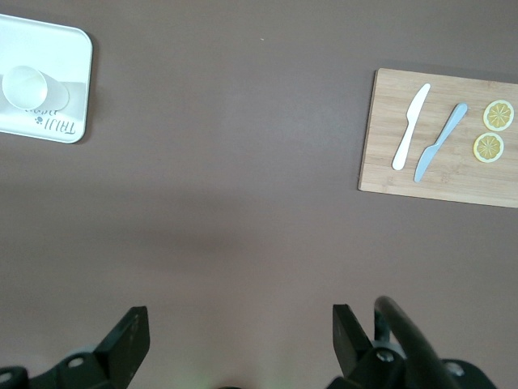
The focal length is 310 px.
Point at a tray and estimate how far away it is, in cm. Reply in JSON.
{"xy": [456, 177], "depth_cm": 62.6}
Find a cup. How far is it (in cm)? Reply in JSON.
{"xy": [29, 89], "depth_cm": 58.0}
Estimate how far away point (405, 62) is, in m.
0.609
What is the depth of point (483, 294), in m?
0.669
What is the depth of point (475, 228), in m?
0.650
